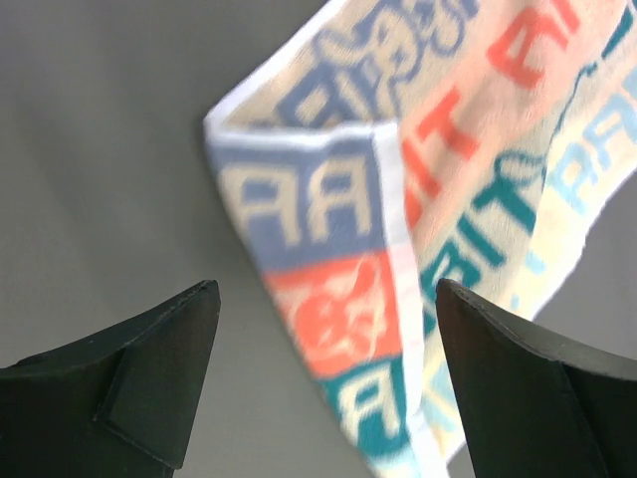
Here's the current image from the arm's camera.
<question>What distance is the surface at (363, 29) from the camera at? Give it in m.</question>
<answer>I'd say 0.189 metres.</answer>
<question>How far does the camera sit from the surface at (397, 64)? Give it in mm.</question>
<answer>Depth: 198 millimetres.</answer>
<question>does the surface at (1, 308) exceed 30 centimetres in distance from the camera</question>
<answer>No</answer>
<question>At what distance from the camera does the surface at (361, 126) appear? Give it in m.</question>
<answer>0.193 metres.</answer>
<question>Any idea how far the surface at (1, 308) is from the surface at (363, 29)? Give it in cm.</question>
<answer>Best guess: 20.5 centimetres.</answer>
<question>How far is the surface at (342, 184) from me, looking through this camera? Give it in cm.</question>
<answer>Looks like 19.5 centimetres.</answer>
